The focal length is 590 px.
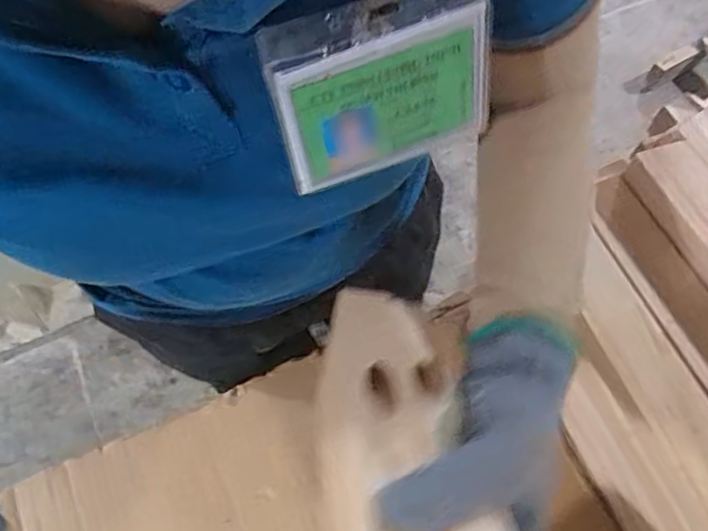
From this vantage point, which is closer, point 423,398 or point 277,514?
point 423,398

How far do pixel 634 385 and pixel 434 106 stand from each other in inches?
10.97

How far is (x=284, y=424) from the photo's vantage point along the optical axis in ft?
1.906

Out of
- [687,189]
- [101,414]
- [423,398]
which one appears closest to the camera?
[423,398]

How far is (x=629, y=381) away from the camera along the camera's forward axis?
0.422 meters

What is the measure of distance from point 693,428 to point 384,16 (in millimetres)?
359

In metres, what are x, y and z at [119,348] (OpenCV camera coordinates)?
(-0.521, 0.183, 1.345)

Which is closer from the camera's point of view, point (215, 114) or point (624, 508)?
point (215, 114)

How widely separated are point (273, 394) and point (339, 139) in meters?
0.385

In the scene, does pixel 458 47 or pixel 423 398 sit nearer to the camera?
pixel 458 47

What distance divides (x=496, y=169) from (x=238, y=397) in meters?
0.360

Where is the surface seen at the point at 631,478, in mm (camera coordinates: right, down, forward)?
(233, 178, 483)

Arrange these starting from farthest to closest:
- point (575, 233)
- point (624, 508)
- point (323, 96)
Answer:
point (624, 508), point (575, 233), point (323, 96)

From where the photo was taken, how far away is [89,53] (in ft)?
0.700

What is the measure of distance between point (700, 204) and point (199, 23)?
40.4cm

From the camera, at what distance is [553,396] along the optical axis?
0.284 meters

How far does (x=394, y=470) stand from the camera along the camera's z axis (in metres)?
0.260

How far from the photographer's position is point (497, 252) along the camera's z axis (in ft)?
1.133

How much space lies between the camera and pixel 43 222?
0.866 ft

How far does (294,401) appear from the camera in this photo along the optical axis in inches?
23.18

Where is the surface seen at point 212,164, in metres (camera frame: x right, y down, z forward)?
(-0.063, -0.045, 0.265)

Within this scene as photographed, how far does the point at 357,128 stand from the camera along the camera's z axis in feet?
0.856

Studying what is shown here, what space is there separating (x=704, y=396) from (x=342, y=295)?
0.919 feet
